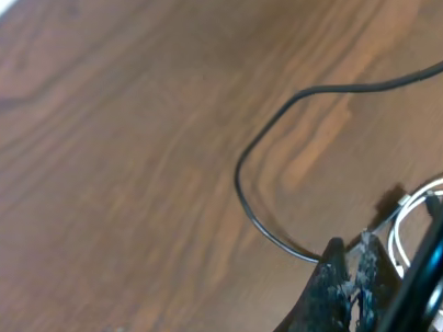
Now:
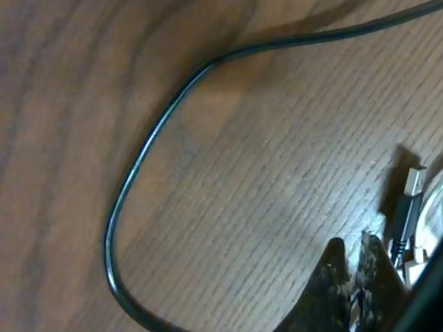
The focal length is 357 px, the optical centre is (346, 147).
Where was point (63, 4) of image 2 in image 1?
[241, 136]
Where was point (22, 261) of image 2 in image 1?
[204, 247]
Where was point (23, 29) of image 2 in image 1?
[226, 146]
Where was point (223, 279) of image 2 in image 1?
[292, 263]
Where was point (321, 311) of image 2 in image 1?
on the gripper
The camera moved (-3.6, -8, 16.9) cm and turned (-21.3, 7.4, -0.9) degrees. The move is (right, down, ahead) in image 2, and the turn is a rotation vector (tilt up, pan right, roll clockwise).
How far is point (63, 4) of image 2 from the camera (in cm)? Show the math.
Same point in image 1: (241, 136)
Lens distortion: too large to triangulate
Depth ≈ 13.3 cm
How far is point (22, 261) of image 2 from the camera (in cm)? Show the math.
Same point in image 1: (204, 247)
Lens distortion: small
Corrected for the turn = (204, 247) rotated by (21.3, -7.4, 0.9) degrees = (152, 111)
Disparity in y = 111 - 261 = -150 px
Pixels from centre = 111 - 147 = -36 px
Depth = (focal length * move down - pixels from centre * move ahead) / disparity = (357 * (-8) - (-36) * 16.9) / (-150) = (-2856 - (-608.4)) / (-150) = -2247.6 / (-150) = 15.0 cm
